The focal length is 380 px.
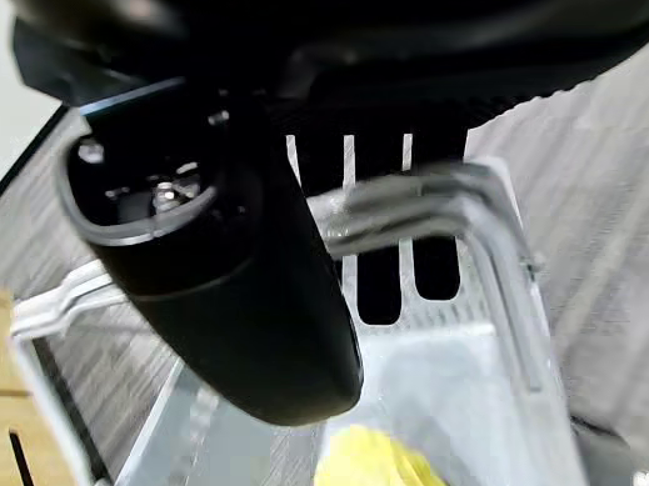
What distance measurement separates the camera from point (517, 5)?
0.139ft

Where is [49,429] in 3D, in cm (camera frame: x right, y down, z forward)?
(-60.6, 41.3, 86.8)

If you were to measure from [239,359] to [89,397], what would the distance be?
1190mm

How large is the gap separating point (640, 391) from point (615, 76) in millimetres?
533

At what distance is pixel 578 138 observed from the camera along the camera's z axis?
62.9 centimetres

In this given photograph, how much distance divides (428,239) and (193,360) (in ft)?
0.23

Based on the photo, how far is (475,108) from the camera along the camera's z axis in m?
0.07

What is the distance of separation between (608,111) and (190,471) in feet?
2.56

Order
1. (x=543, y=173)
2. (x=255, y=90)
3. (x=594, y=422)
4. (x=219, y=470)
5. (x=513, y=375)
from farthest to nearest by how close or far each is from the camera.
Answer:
(x=543, y=173), (x=594, y=422), (x=219, y=470), (x=513, y=375), (x=255, y=90)

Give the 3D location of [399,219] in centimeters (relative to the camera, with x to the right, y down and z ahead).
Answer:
(2.2, -0.7, 10.7)

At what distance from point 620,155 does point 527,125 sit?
168 mm

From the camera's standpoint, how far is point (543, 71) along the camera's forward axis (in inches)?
2.01

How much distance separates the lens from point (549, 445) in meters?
0.19

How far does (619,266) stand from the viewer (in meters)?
0.51

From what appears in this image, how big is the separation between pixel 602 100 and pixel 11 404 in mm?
1350

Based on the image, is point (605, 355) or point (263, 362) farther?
point (605, 355)

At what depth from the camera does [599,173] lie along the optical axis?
23.08 inches

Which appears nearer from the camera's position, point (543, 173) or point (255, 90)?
point (255, 90)

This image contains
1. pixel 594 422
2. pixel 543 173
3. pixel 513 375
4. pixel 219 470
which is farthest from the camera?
pixel 543 173

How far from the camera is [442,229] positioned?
11.0 centimetres

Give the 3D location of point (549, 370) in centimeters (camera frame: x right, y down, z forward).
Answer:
(11.2, 6.3, 18.0)

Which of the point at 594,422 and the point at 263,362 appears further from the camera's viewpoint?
the point at 594,422

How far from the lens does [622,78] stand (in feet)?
2.07
